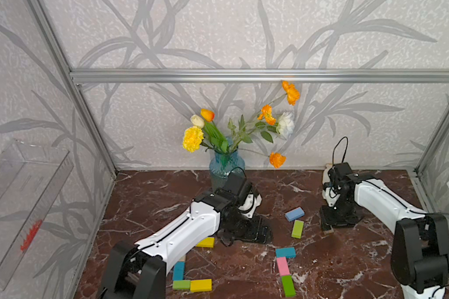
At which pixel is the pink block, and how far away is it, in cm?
(283, 268), 96.2 cm
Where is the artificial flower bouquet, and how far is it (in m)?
(204, 131), 1.009 m
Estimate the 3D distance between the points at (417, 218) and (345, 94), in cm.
57.0
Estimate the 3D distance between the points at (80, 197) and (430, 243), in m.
1.018
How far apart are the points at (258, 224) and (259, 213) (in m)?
0.301
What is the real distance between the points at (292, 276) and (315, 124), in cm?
52.9
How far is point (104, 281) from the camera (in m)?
0.510
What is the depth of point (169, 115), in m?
1.091
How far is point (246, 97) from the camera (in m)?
1.046
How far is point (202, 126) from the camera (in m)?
0.972
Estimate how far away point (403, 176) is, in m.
1.218
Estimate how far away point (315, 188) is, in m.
1.181
